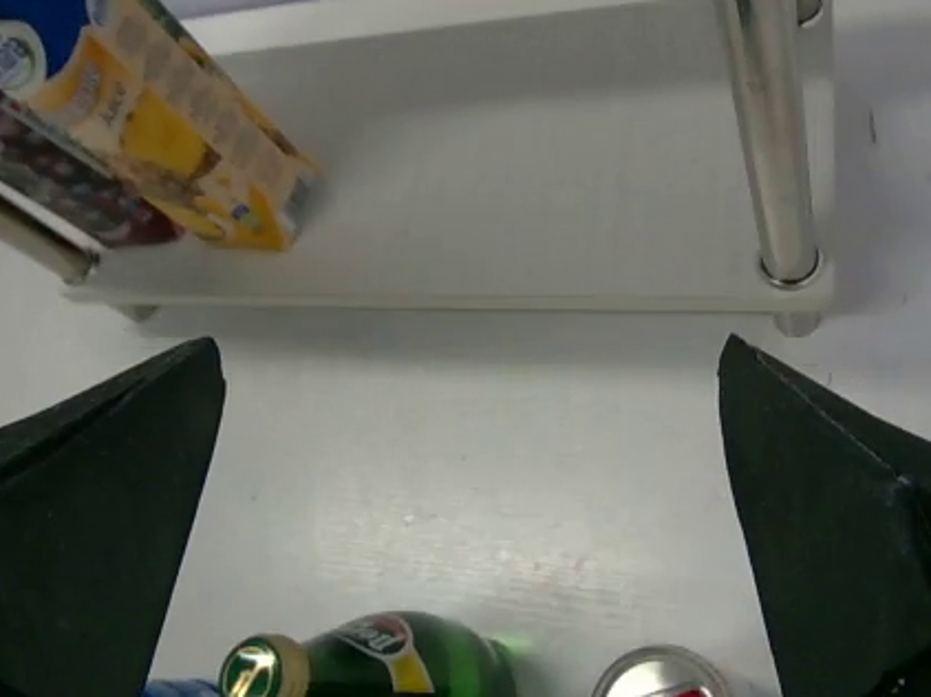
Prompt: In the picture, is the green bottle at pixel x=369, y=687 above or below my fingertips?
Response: below

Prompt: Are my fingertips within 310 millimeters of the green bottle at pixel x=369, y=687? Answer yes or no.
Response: yes

